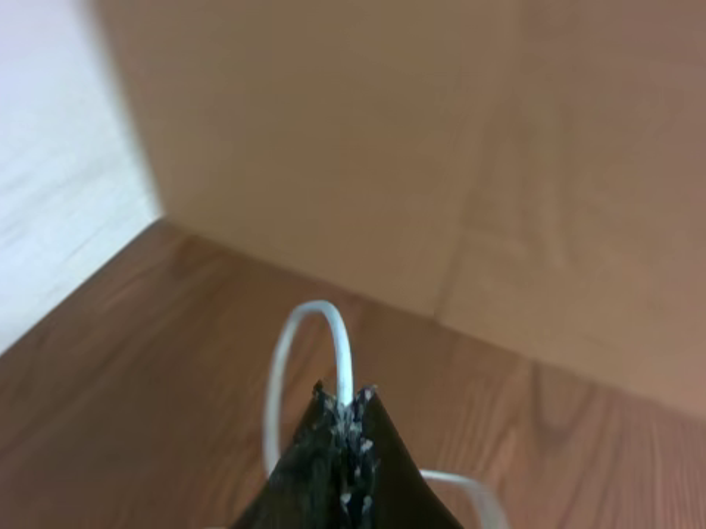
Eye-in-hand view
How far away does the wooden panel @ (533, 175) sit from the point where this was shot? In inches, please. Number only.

16

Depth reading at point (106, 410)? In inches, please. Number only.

18

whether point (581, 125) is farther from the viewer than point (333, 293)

no

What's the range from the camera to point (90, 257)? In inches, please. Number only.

23

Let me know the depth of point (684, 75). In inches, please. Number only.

13

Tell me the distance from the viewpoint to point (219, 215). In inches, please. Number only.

24

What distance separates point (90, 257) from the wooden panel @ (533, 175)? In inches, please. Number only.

20

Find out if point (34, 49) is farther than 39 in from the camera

no

